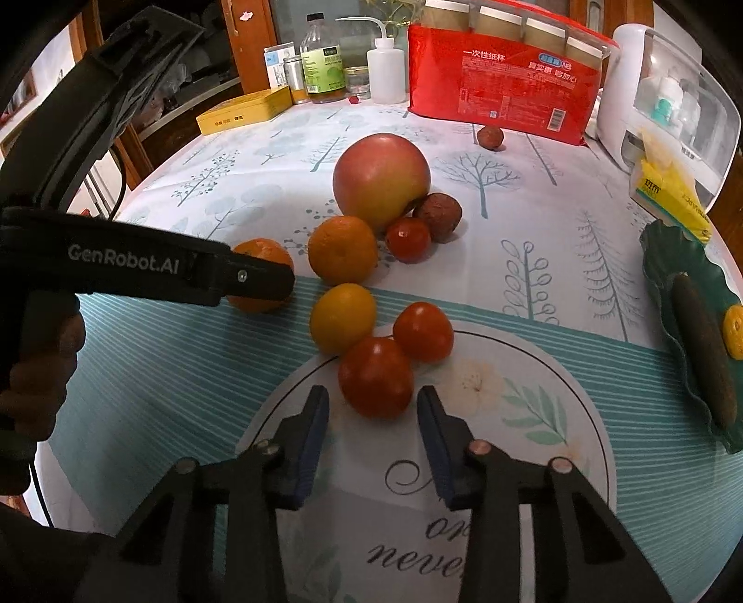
Q1. Determine whether the red tomato at (375,373) is wider than 5.6 cm. (yes/no)
A1. no

Q2. Tell me the distance from the viewpoint to the red apple.
A2. roughly 14.9 cm

Q3. What's the 3D distance the red apple at (383,172) to the red tomato at (375,373)?
A3. roughly 11.3 cm

